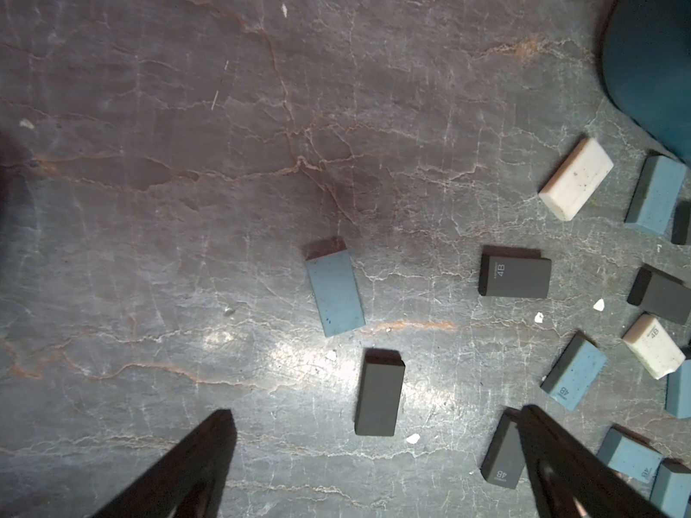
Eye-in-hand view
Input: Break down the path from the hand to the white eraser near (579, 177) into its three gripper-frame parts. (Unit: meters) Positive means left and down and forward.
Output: (-0.128, -0.048, 0.122)
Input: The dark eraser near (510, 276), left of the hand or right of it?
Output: right
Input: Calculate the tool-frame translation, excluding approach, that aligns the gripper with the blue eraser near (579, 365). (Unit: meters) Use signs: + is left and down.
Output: (-0.140, 0.065)
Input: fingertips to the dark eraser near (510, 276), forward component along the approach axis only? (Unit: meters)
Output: 0.097
